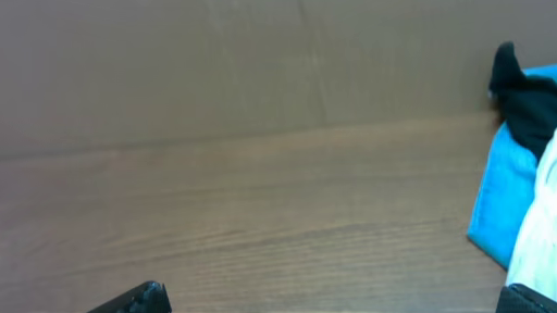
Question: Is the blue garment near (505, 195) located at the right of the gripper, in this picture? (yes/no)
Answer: Yes

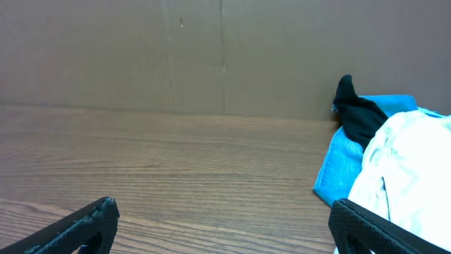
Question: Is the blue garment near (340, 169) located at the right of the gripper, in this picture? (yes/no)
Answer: Yes

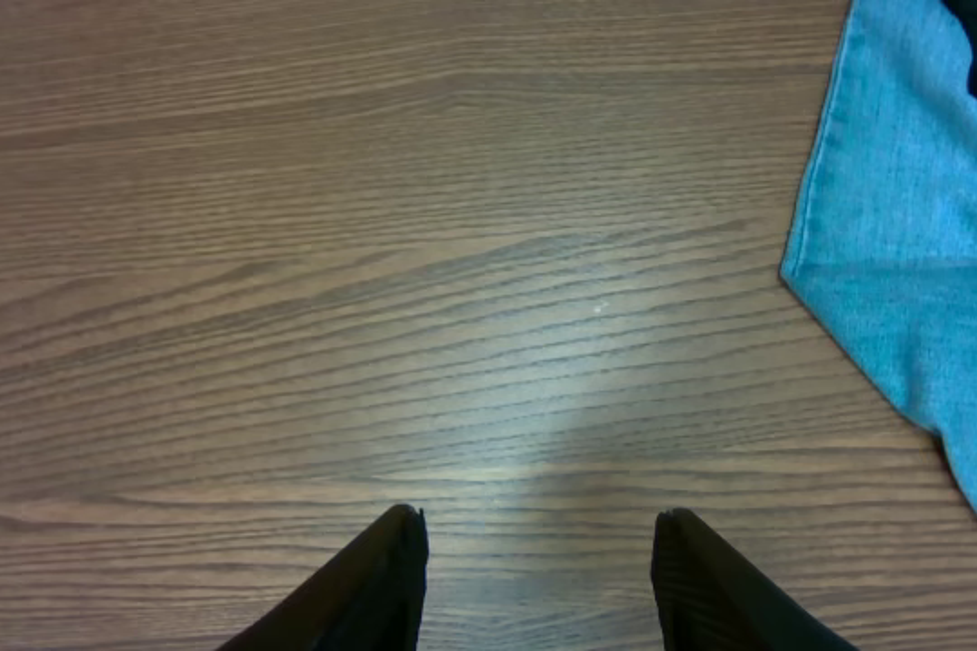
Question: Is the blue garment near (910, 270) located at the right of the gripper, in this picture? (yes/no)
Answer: Yes

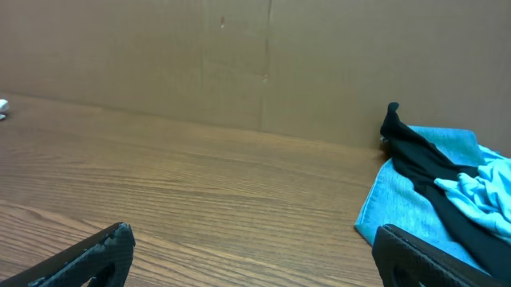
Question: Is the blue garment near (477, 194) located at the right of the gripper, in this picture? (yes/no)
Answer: Yes

